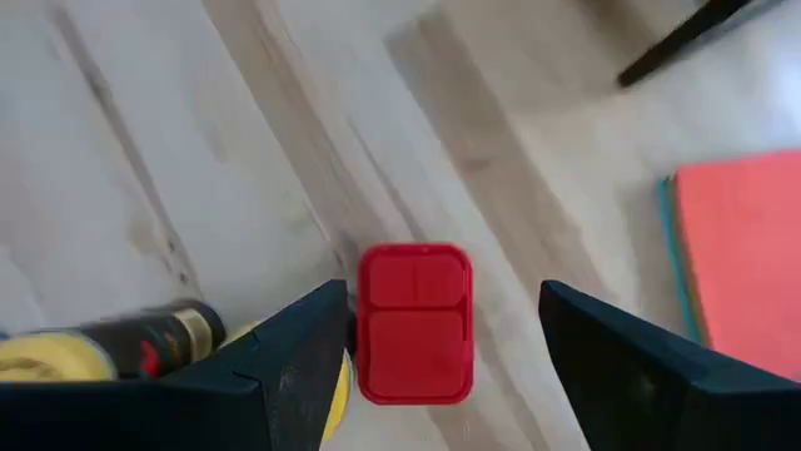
Measure the width of the red boxy tin seen at (416, 276) from the image. A rough figure will do. About 5 centimeters.
The red boxy tin seen at (416, 276) — depth? A rough figure will do. About 17 centimeters.
